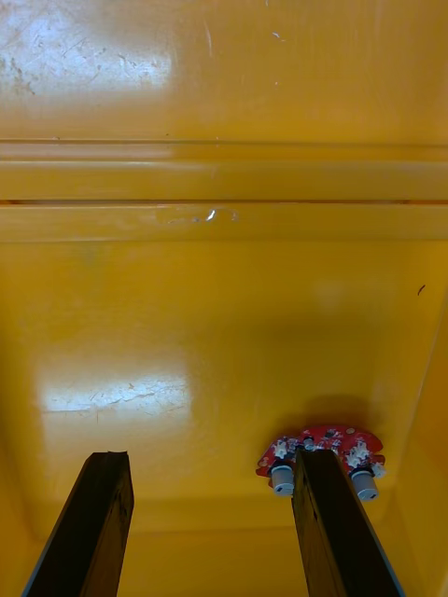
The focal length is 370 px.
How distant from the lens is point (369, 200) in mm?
143

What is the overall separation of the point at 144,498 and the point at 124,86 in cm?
29.1

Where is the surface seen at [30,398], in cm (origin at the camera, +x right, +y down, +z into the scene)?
(-12.7, 7.5, 25.0)

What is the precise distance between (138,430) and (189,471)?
0.182ft

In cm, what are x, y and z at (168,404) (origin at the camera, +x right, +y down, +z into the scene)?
(-3.3, 8.0, 25.6)

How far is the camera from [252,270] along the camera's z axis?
0.221 metres

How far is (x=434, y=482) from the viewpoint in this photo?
0.254 metres

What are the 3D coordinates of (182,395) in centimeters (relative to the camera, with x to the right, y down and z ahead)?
(-2.3, 7.3, 25.4)

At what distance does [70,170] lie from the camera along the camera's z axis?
0.440ft

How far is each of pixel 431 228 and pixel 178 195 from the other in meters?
0.103

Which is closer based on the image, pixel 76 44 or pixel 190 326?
pixel 76 44

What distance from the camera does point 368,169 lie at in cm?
13.8

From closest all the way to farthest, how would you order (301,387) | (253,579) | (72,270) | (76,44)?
(76,44) < (72,270) < (301,387) < (253,579)

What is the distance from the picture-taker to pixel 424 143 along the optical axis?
0.197m

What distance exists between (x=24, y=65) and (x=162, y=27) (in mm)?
69

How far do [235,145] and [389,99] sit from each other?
83mm

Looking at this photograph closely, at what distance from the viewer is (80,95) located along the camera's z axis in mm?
181

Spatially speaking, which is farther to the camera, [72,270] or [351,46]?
[72,270]

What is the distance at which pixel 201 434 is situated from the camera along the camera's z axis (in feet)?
0.877

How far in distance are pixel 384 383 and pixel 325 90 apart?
0.635ft

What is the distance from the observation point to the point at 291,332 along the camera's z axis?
0.238 m

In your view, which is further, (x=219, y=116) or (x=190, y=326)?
(x=190, y=326)

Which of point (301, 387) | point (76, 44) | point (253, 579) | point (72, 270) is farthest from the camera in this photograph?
point (253, 579)
